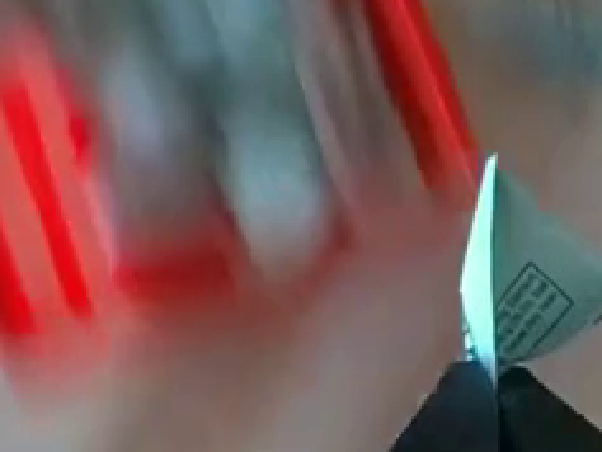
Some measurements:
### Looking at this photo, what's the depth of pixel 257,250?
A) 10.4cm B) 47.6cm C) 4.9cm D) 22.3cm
D

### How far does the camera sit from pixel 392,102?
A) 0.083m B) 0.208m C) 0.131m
B

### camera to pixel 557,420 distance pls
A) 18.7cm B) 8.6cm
B

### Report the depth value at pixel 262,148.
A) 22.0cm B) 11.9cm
A

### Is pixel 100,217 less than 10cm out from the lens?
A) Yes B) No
B

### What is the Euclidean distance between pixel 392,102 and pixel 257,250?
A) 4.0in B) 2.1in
B

